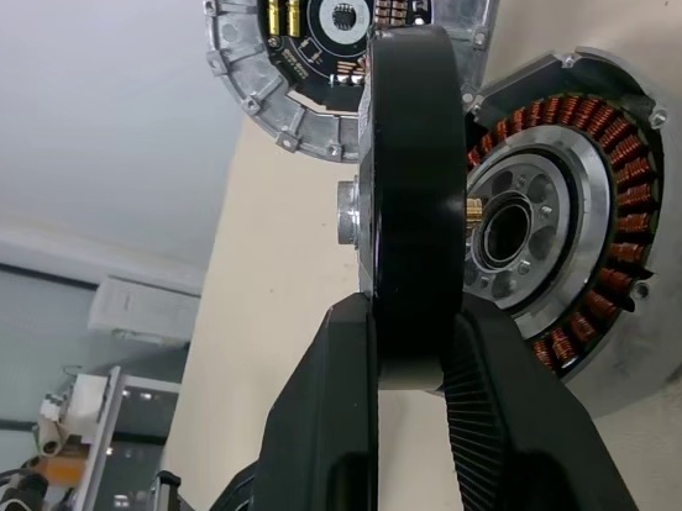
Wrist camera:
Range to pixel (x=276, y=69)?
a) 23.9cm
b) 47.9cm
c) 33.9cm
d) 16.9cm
d) 16.9cm
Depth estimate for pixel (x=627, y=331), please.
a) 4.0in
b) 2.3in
a) 4.0in
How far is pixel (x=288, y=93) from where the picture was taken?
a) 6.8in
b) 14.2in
a) 6.8in
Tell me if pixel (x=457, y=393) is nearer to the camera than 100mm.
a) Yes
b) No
a) Yes
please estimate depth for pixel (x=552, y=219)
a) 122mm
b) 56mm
a) 122mm
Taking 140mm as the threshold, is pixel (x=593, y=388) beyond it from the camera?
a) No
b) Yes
a) No
